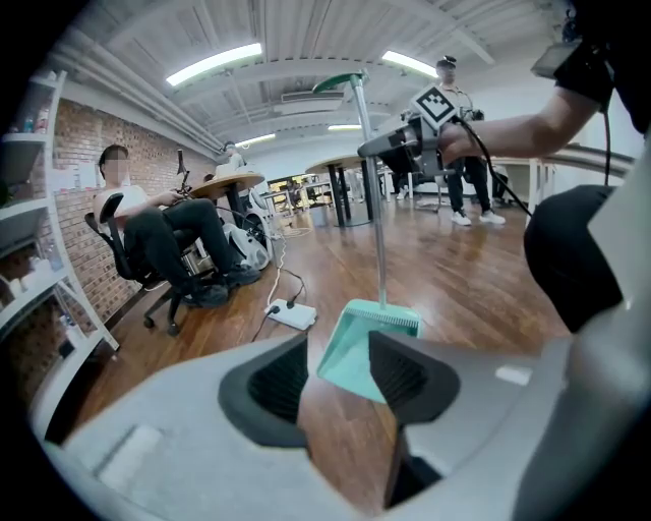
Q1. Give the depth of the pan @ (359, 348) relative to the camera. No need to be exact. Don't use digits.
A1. Thirty-six centimetres

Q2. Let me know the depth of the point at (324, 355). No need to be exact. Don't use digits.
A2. Thirty-five centimetres

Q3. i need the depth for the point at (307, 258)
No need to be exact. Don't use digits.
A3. Ninety-eight centimetres

